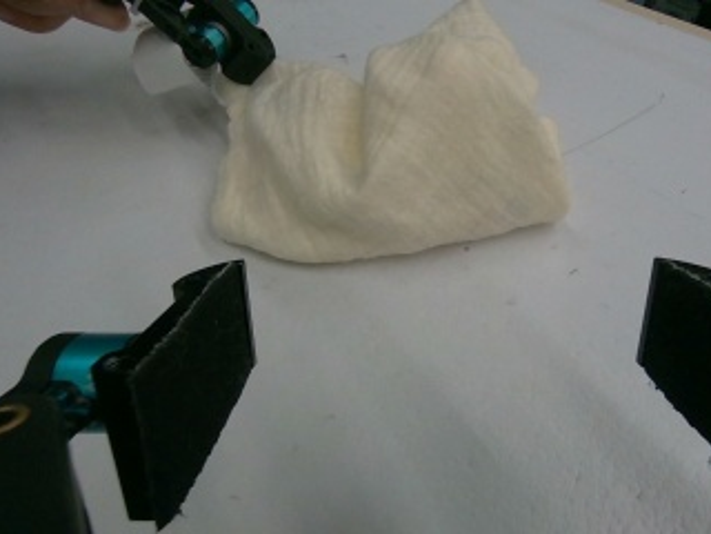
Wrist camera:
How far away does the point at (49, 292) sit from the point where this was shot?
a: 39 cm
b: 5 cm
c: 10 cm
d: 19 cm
d: 19 cm
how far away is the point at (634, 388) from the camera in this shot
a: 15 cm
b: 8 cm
a: 15 cm
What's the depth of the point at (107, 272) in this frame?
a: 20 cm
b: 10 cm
a: 20 cm
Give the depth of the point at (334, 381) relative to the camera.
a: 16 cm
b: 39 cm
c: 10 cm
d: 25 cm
a: 16 cm
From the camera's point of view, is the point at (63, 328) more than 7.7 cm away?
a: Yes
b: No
a: Yes
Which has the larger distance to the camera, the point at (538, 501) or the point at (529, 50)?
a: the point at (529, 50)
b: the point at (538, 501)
a: the point at (529, 50)
